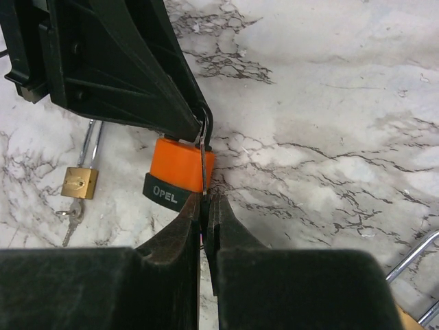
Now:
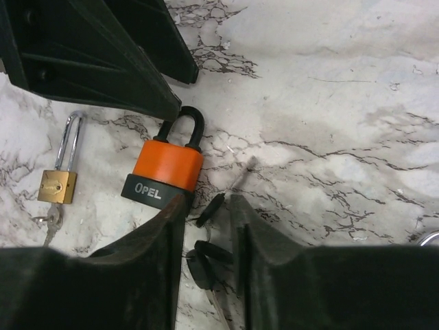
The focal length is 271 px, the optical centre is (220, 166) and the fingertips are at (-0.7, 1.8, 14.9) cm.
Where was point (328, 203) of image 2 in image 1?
[338, 201]
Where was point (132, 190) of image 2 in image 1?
[151, 192]
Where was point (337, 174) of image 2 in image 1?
[347, 174]
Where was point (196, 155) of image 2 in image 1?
[210, 157]
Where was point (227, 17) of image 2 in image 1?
[244, 26]
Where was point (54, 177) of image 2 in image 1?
[77, 174]
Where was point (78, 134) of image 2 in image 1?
[100, 134]
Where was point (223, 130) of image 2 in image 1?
[238, 132]
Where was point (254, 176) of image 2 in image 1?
[268, 175]
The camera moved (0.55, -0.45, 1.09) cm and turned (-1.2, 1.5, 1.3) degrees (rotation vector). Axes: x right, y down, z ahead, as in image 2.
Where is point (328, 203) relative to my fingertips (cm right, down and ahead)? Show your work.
In image 1: (338, 201)
Lens distortion: small, but the parallax is too slight for a reliable depth
Depth ≈ 14.9 cm
Right of the camera = (x − centre x) × depth ÷ focal length = (328 − 220) × 14.9 ÷ 271 = 5.9 cm
Down from the camera = (y − centre y) × depth ÷ focal length = (203 − 166) × 14.9 ÷ 271 = 2.0 cm
Offset = (right, down, depth) − fingertips = (5.9, 2.0, 14.9) − (-0.7, 1.8, 14.9) = (6.6, 0.2, 0.0) cm
Is that point where the fingertips would close? no
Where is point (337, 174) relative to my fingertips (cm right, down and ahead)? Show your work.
In image 1: (347, 174)
Lens distortion: small
Without the rotation = (347, 174) rotated by (1.2, -1.5, -1.3) degrees = (338, 165)
Parallax in y = 165 − 174 = -9 px, too small to triangulate
Depth ≈ 15.0 cm
Right of the camera = (x − centre x) × depth ÷ focal length = (337 − 220) × 15.0 ÷ 271 = 6.5 cm
Down from the camera = (y − centre y) × depth ÷ focal length = (174 − 166) × 15.0 ÷ 271 = 0.4 cm
Offset = (right, down, depth) − fingertips = (6.5, 0.4, 15.0) − (-0.7, 1.8, 14.9) = (7.2, -1.4, 0.1) cm
Is that point where the fingertips would close? no
